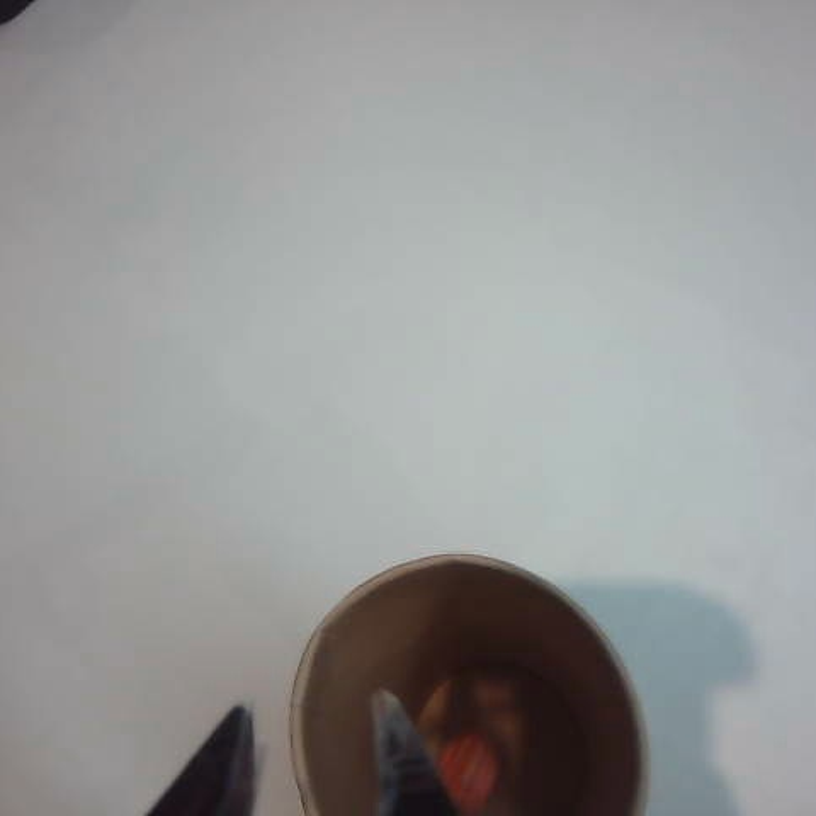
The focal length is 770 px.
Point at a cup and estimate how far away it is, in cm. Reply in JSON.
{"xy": [585, 655], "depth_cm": 17.6}
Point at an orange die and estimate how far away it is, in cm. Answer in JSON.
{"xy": [468, 767], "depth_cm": 23.6}
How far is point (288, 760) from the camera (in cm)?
25.8
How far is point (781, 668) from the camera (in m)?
0.240
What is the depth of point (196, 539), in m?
0.300
